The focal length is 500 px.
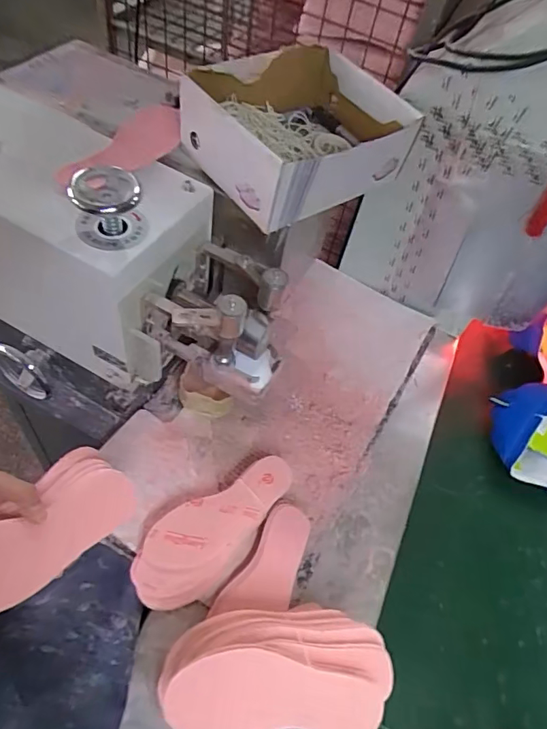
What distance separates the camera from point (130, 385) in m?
0.612

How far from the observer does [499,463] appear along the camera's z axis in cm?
77.1

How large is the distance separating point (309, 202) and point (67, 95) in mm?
350

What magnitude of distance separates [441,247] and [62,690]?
0.730 metres

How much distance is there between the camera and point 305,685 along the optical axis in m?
0.436

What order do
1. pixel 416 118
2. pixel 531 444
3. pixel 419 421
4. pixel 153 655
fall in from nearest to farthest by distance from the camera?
1. pixel 153 655
2. pixel 416 118
3. pixel 531 444
4. pixel 419 421

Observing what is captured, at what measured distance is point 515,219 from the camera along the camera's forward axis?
2.235 ft

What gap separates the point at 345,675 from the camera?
45.3 centimetres

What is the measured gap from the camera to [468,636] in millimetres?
619

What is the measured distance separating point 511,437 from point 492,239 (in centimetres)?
29.2

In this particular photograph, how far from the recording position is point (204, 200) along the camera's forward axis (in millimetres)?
555

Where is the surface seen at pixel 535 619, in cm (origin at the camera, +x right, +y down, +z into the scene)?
(33.9, 33.1, 64.3)

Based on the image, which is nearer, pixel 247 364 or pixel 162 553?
pixel 162 553

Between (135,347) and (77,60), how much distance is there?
42.8 cm

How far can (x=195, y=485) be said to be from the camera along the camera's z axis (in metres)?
0.636

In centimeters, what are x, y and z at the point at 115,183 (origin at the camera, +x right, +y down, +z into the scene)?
(-15.0, -17.1, 47.0)

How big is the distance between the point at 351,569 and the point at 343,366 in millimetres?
297

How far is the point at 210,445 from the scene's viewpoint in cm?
67.0

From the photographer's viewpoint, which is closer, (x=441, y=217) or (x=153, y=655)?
(x=153, y=655)

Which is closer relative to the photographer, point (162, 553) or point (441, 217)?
point (162, 553)

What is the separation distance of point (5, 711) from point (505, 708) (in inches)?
21.06

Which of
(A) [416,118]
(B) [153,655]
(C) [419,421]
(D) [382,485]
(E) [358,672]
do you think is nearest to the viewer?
(E) [358,672]

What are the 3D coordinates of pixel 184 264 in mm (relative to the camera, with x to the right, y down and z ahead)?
(-107, -120, 594)
